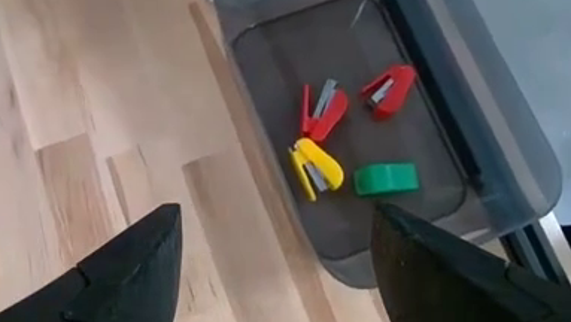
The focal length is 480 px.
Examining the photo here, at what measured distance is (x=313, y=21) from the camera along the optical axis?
1.153 ft

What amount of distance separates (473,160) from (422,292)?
266 mm

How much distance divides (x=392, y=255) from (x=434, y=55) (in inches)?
10.45

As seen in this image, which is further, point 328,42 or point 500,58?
point 328,42

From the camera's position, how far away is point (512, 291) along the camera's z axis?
0.230 ft

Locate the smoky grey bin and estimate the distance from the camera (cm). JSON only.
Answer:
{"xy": [494, 154], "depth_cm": 31.9}

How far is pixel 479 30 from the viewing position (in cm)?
28.8

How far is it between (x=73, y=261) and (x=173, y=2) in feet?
0.64

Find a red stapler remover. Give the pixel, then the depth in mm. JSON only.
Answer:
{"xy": [392, 90], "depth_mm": 330}

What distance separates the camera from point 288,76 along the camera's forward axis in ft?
1.12

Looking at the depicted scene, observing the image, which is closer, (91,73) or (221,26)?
(91,73)

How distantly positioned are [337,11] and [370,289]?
0.20m

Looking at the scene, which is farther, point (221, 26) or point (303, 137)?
point (221, 26)

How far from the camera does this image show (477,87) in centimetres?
31.6

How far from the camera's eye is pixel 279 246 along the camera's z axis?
0.32m

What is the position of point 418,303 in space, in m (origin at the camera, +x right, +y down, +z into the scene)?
(0.023, 0.025, 0.087)

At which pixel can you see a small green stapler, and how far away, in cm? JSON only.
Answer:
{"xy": [385, 178], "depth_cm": 31.2}

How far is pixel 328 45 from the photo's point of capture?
1.148 feet

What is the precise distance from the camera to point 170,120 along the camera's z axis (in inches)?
12.89

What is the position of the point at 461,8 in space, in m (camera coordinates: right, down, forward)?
(0.103, -0.091, 0.292)
